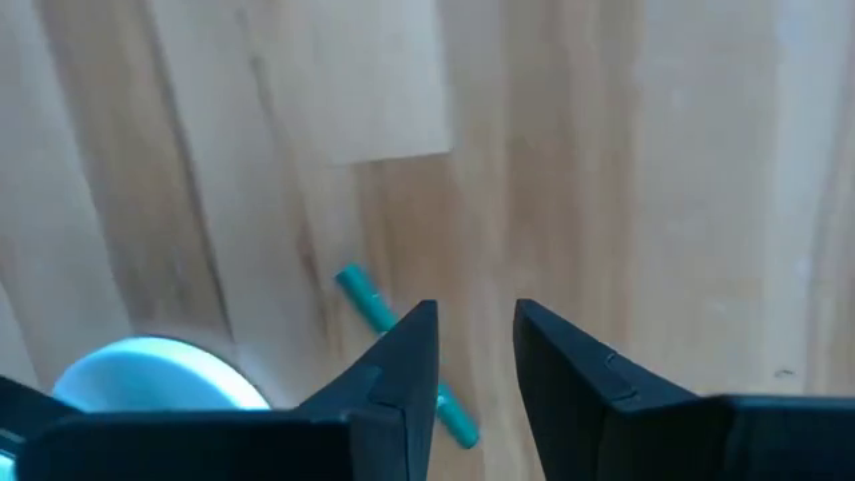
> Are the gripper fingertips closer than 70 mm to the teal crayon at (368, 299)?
yes
